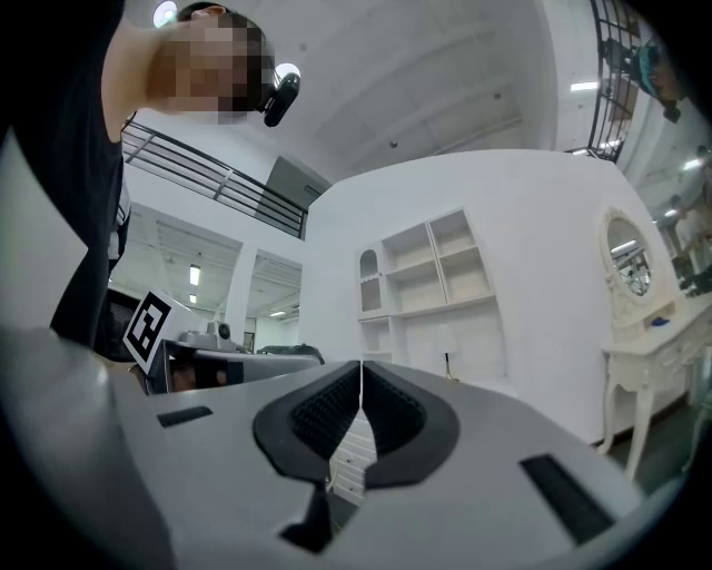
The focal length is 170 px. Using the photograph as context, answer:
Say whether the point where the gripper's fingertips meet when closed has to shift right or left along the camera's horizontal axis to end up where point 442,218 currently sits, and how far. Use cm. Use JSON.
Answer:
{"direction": "right", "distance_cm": 58.7}

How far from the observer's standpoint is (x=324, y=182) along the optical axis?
3810 millimetres

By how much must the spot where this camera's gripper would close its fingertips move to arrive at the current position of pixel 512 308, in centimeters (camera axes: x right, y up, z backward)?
(97.4, -12.3, -74.4)

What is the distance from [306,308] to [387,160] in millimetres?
4417

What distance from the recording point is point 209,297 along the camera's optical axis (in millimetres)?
4312

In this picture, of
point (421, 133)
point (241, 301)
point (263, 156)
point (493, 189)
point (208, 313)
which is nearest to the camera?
point (493, 189)

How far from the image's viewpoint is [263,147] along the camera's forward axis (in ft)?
9.159

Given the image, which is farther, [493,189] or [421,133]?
[421,133]

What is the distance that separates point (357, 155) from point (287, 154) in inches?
72.46

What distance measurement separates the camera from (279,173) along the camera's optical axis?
10.754ft

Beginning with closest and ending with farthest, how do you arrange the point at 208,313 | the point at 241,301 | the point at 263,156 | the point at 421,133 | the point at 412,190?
the point at 412,190 < the point at 241,301 < the point at 263,156 < the point at 421,133 < the point at 208,313

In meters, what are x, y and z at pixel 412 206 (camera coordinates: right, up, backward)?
(0.510, 0.740, -1.545)

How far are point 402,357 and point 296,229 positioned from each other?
2.778 metres

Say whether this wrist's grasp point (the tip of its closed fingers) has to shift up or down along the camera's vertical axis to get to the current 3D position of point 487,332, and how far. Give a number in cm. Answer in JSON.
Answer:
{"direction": "down", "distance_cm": 28.6}

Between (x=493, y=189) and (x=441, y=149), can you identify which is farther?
(x=441, y=149)

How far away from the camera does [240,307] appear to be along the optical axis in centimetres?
180.4

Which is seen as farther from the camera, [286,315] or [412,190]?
[286,315]

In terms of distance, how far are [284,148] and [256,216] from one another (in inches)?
81.05

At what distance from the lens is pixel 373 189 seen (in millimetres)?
1997

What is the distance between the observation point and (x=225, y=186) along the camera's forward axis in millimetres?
1991

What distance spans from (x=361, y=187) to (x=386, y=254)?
4.501 feet

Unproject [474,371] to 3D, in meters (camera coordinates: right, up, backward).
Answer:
(0.762, -0.603, -0.921)

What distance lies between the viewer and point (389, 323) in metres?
1.152

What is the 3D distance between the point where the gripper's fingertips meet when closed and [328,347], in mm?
1869

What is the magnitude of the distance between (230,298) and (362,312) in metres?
1.672

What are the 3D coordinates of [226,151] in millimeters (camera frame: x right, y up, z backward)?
(-2496, 2409, -2160)

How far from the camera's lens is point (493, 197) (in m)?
1.052
